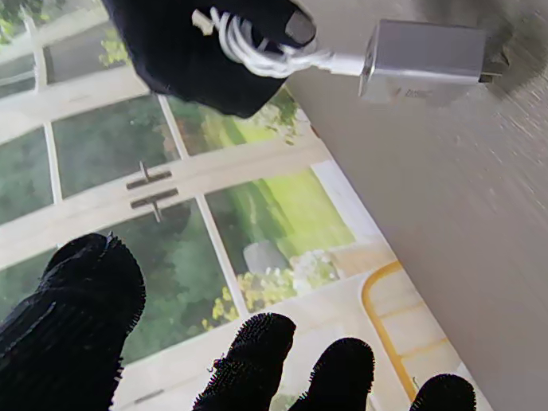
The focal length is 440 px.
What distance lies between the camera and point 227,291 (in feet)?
1.81

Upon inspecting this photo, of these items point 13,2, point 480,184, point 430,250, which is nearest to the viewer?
point 480,184

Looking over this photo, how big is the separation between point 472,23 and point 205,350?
43.3 cm

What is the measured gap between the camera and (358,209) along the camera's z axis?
1.986 feet

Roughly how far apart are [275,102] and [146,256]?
1.088ft

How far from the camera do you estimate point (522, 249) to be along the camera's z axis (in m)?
0.28

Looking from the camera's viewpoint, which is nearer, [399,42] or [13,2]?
[399,42]

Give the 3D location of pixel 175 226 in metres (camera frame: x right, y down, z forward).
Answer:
(-0.138, 0.031, 0.607)

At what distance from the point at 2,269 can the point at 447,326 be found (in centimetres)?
58.9

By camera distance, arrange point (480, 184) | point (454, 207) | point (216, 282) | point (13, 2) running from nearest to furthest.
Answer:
point (480, 184)
point (454, 207)
point (216, 282)
point (13, 2)

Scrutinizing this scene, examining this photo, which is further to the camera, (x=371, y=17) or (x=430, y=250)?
(x=430, y=250)

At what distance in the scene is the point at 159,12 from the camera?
9.49 inches

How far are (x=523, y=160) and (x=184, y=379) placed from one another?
1.407 feet

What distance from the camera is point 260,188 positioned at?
2.080ft

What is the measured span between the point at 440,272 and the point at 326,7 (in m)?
0.29

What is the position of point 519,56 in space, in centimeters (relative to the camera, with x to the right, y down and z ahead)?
(12.0, -7.2, 22.3)

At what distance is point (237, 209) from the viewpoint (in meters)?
0.62

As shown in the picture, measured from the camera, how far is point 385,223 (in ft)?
1.79

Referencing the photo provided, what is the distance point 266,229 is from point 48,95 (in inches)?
20.15

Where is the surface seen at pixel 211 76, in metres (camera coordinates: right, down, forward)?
(-0.036, -0.072, 0.252)

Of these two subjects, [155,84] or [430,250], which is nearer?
[155,84]

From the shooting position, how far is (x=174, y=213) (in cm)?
61.9

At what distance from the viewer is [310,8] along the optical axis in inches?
19.46
